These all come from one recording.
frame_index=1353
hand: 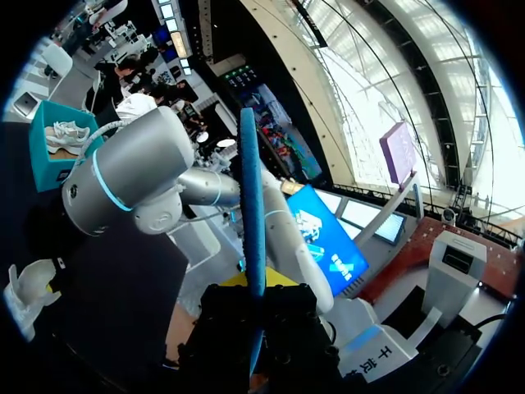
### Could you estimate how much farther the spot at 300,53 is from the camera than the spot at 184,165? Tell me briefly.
375 centimetres behind.

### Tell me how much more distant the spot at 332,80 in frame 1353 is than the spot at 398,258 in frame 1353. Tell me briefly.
Something like 249 centimetres.

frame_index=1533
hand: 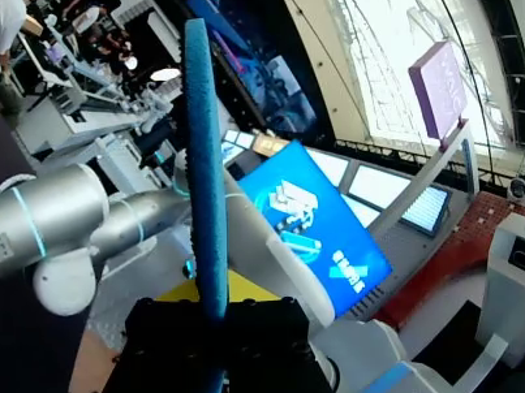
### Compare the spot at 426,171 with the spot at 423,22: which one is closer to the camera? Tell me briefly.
That would be the spot at 426,171.

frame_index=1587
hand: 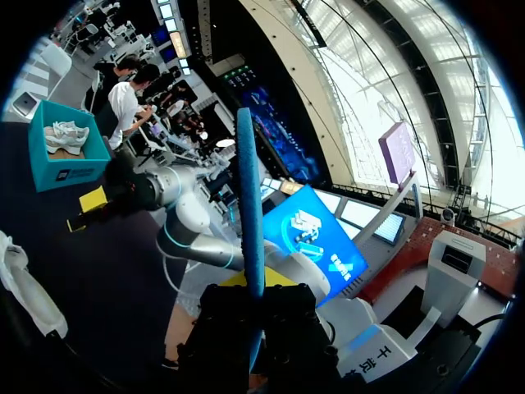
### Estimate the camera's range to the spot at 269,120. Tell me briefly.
It's 595 centimetres away.

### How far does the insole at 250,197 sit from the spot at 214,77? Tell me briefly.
It's about 747 centimetres.

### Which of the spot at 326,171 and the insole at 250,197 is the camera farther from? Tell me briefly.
Farther: the spot at 326,171

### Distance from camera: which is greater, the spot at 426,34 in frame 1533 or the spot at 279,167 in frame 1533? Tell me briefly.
The spot at 426,34 in frame 1533.

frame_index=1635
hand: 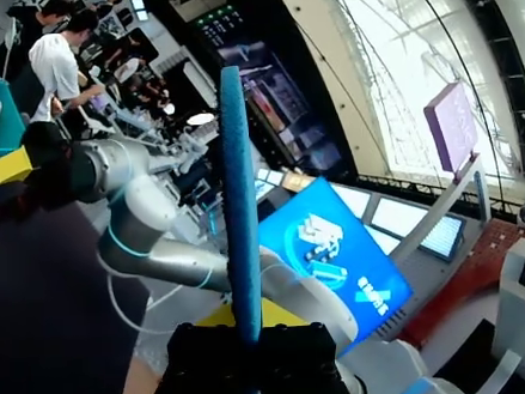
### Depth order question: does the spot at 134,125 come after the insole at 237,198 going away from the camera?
Yes

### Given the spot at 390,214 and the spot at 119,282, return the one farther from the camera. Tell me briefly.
That would be the spot at 390,214.

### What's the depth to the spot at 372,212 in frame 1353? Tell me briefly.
I'd estimate 286 centimetres.

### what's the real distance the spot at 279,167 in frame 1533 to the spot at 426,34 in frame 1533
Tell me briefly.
Straight line: 432 centimetres.

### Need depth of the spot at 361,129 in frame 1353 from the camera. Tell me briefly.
It's roughly 433 centimetres from the lens.

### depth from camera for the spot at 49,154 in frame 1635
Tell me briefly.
The spot at 49,154 in frame 1635 sits about 19 centimetres away.

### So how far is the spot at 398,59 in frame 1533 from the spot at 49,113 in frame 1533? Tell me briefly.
Roughly 545 centimetres.

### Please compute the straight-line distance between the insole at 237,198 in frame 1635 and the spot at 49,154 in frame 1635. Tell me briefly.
Straight line: 25 centimetres.

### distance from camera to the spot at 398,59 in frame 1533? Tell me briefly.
Roughly 429 centimetres from the viewpoint.

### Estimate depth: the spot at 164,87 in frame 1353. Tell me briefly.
I'd say 451 centimetres.

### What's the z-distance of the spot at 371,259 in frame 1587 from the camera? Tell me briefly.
It's about 216 centimetres away.

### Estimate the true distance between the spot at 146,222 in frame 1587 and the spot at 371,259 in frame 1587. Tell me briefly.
Close to 279 centimetres.

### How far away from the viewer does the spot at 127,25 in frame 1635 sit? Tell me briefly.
The camera is 540 centimetres from the spot at 127,25 in frame 1635.

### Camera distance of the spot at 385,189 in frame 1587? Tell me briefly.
408 centimetres, roughly.

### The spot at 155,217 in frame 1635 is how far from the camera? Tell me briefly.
39 centimetres from the camera.

